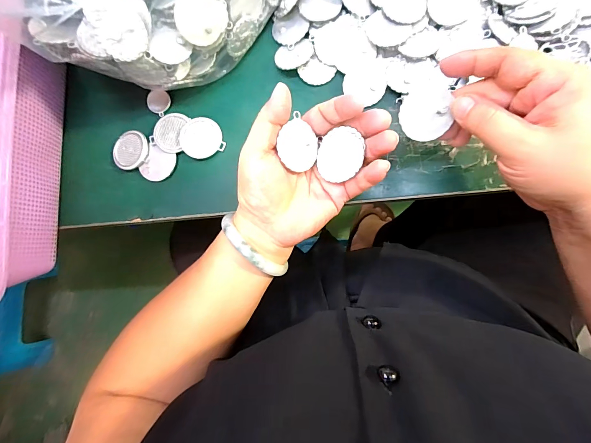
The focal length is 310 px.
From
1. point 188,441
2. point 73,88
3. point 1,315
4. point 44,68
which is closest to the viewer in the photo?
point 188,441

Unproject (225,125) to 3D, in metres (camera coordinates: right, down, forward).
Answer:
(-0.069, -0.095, 0.302)

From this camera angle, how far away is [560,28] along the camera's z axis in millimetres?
244

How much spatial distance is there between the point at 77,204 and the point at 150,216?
85mm

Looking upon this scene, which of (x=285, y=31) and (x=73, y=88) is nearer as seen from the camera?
(x=285, y=31)

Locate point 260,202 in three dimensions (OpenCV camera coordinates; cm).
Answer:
(-2.5, -1.3, 22.1)

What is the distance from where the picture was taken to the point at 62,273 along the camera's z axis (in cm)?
108.2

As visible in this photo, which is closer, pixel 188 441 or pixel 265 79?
pixel 188 441

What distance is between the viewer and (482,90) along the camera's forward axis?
0.203m

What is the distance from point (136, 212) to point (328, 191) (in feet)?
0.638

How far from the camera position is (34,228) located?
275 mm

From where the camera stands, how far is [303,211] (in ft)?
0.758

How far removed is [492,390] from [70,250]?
1.275 meters

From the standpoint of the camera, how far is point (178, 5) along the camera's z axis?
22.9 centimetres

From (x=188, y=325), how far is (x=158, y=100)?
222mm

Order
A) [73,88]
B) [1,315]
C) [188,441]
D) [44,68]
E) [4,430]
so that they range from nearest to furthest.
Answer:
[188,441] < [44,68] < [73,88] < [1,315] < [4,430]

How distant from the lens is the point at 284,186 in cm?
22.4

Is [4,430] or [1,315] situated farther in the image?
[4,430]

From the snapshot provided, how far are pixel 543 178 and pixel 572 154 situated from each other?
0.70 inches

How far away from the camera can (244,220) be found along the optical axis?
0.764 feet

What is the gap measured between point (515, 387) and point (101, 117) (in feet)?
1.332

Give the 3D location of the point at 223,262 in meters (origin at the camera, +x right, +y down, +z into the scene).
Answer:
(-0.056, 0.032, 0.240)

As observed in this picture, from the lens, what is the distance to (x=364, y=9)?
0.916 ft
